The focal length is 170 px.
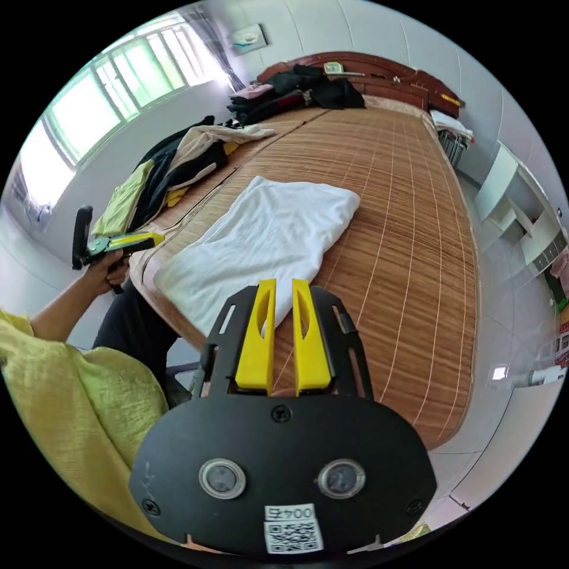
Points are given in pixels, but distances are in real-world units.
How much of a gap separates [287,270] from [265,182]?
29.3 cm

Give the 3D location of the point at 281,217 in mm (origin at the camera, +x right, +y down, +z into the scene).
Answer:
(-11, -159, 349)

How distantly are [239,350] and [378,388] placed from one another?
21.4cm

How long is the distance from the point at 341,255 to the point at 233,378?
0.957ft

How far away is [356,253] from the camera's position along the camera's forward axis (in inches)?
11.75

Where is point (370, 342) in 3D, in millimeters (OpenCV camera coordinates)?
(124, 79, 217)

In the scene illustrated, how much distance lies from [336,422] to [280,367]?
0.192m

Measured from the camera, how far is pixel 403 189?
346 mm

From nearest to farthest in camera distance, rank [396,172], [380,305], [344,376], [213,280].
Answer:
[344,376] → [380,305] → [213,280] → [396,172]

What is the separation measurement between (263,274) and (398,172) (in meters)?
0.534

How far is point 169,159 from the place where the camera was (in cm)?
46.5

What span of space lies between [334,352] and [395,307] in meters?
0.235

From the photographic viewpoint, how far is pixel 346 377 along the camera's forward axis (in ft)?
0.198

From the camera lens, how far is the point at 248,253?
321mm

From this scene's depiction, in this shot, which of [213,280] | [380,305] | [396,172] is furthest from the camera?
[396,172]

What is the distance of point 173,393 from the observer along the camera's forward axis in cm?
31.8

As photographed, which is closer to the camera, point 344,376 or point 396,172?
point 344,376

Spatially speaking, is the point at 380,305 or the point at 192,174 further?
the point at 192,174

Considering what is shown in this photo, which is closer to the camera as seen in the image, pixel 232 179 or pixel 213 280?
pixel 213 280

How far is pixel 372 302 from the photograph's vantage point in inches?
9.92

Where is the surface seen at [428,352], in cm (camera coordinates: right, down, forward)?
(22.5, 10.1, 19.1)

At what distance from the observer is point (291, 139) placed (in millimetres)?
573

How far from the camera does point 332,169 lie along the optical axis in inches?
16.58
